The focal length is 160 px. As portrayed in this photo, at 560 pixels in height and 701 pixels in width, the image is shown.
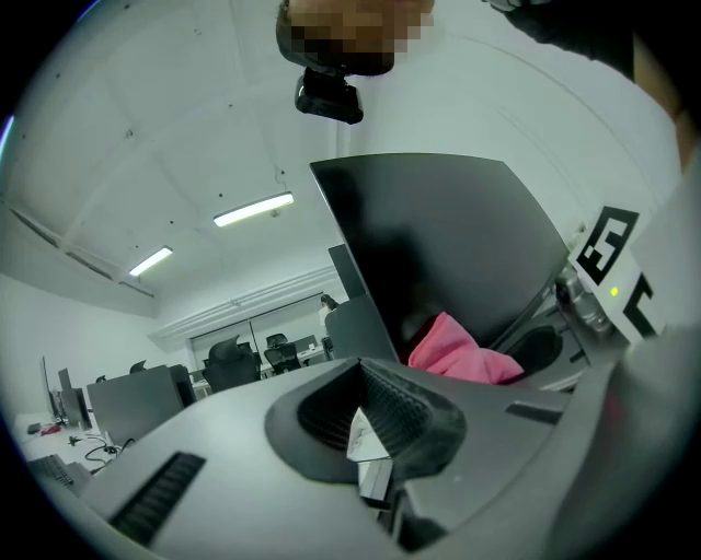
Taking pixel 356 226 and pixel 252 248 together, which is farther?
pixel 252 248

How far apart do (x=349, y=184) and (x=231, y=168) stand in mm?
2629

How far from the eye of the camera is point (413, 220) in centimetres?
21.6

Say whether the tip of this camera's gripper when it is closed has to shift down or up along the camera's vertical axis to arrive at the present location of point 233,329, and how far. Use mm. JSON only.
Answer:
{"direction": "down", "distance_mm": 1014}

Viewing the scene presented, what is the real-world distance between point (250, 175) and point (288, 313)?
103.82 inches

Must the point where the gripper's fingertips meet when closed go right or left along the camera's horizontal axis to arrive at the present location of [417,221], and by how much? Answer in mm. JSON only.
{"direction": "right", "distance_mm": 82}

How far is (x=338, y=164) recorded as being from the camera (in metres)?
0.220

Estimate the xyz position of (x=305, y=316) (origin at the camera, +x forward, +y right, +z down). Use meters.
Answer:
(3.375, -1.028, 0.775)

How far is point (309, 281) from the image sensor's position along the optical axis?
3083mm

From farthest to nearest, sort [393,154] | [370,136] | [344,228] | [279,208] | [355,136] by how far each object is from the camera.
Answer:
[279,208] > [355,136] > [370,136] > [393,154] > [344,228]

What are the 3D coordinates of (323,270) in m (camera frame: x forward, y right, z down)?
(2.935, -0.539, -0.171)

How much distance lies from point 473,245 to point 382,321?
0.636ft

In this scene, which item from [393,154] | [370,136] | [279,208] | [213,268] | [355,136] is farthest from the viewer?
[213,268]

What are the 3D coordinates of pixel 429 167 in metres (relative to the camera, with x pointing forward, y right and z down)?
(0.251, 0.139, -0.205)

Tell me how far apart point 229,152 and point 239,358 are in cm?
237.1

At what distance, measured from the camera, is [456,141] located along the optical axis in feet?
2.523

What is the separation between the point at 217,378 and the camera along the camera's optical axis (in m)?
0.864

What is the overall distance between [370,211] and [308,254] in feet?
9.991

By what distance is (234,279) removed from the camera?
2.804 metres

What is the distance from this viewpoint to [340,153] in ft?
5.685

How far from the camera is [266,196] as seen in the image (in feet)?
7.765

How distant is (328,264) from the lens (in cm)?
304.3

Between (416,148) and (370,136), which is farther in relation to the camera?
(370,136)

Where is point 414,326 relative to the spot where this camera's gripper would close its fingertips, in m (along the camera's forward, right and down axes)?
(0.073, 0.063, 0.001)

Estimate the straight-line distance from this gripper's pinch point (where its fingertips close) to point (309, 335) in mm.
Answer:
3483

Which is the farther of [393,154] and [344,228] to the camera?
[393,154]

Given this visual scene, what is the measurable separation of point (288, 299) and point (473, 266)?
11.135 ft
